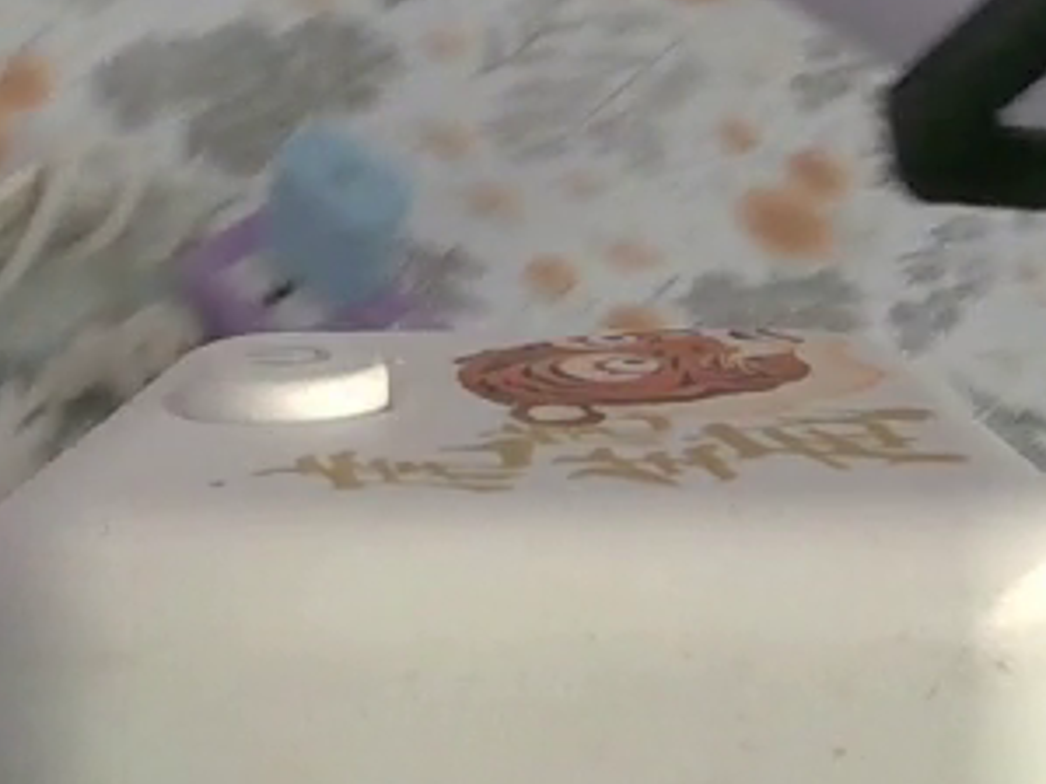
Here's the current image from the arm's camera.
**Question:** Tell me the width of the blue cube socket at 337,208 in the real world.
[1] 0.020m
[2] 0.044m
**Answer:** [2]

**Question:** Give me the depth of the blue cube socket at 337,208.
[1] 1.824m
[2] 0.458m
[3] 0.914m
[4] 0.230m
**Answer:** [2]

